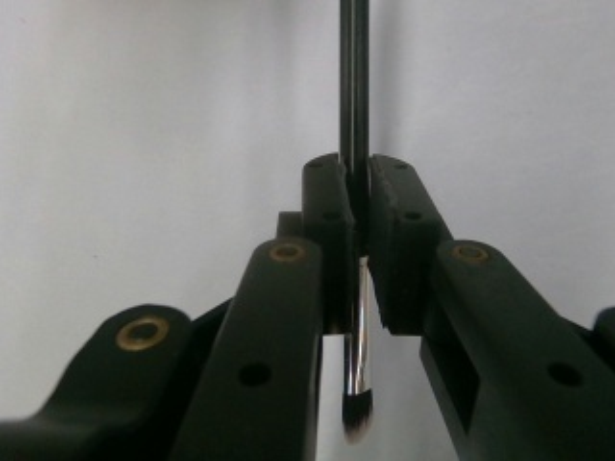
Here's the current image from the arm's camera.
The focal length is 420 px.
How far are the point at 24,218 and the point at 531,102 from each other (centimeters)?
19.4 cm

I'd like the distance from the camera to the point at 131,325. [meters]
0.066 m

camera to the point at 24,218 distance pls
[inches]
6.5 in

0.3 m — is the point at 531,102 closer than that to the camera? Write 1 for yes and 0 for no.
1

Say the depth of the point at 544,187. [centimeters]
13.9 cm

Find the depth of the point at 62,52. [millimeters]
168 mm

